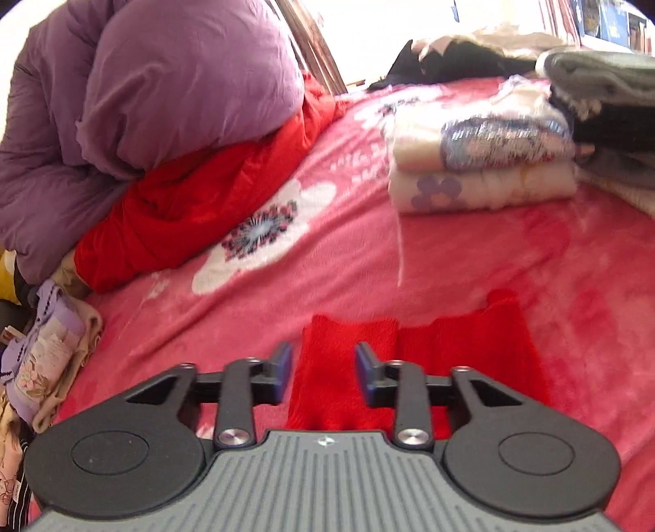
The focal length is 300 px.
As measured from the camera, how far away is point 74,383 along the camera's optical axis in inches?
13.50

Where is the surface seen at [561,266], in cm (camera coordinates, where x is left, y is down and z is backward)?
(-19.5, -0.8, -19.5)

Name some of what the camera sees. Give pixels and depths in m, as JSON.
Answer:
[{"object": "purple duvet", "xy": [164, 90], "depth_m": 0.319}]

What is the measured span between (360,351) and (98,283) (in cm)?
54.2

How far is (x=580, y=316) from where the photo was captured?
164mm

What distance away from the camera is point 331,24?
2116 mm

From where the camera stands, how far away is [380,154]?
1.448ft

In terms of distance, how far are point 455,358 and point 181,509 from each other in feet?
0.60

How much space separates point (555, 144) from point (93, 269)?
69.0 centimetres

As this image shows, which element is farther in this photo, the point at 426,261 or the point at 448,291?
the point at 426,261

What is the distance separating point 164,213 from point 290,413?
1.249ft

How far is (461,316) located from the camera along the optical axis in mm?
198

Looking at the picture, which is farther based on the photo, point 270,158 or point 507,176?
point 270,158

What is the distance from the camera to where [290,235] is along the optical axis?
0.38 meters

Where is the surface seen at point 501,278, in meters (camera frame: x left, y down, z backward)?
(-0.143, 0.001, -0.216)

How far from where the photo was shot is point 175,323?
33.1cm

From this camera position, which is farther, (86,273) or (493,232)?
(86,273)

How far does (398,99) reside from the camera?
24.22 inches
